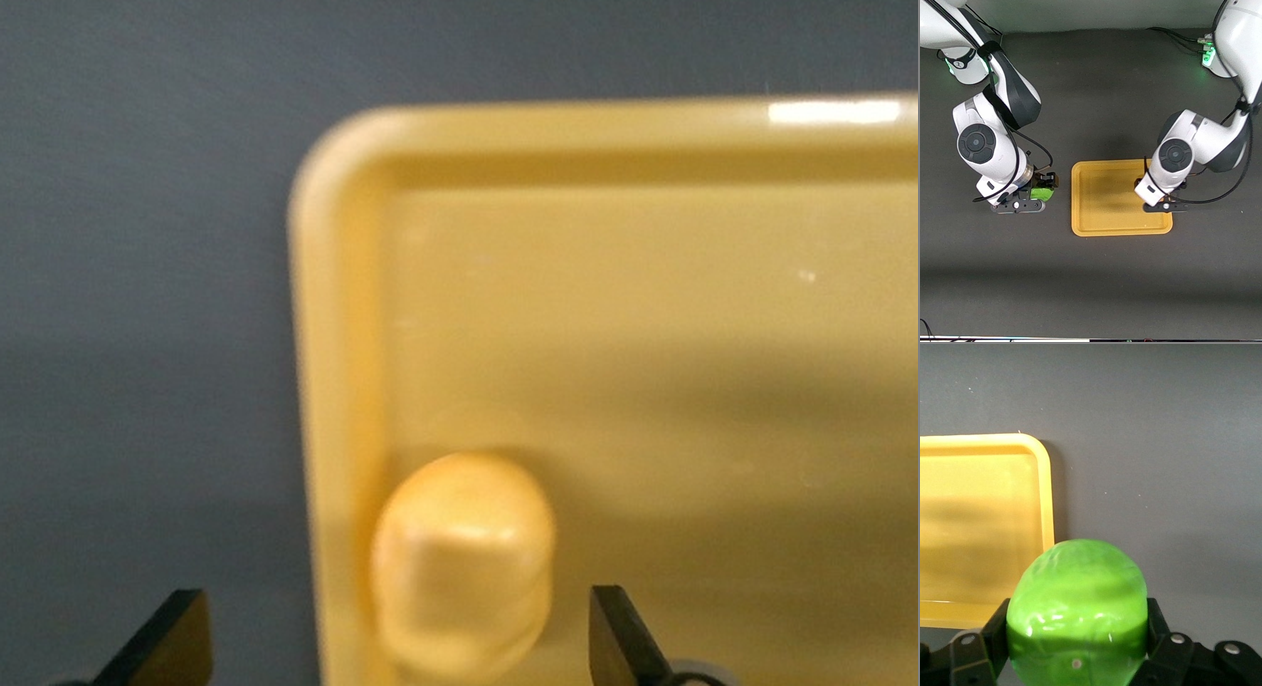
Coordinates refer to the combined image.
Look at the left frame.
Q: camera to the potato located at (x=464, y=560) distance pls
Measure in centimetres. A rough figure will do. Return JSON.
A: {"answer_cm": 21}
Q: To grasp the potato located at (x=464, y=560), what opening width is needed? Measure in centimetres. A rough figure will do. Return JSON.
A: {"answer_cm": 6}
